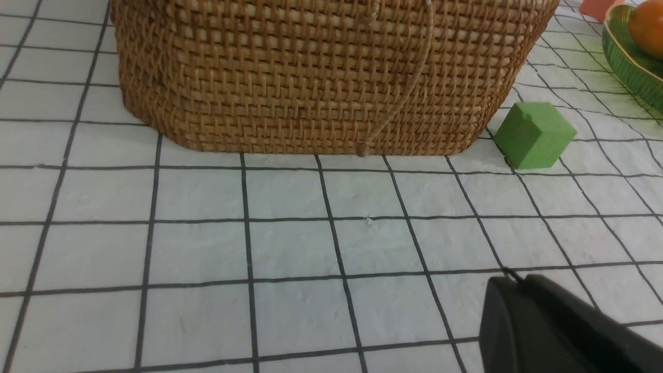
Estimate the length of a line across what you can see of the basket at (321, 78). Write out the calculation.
True size ≈ 25.5 cm
Opposite edges: (118, 77), (515, 77)
Apparent size = 515 − 118 = 397 px
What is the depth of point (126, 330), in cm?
21.3
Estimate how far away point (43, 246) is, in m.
0.234
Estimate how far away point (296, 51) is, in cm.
25.8
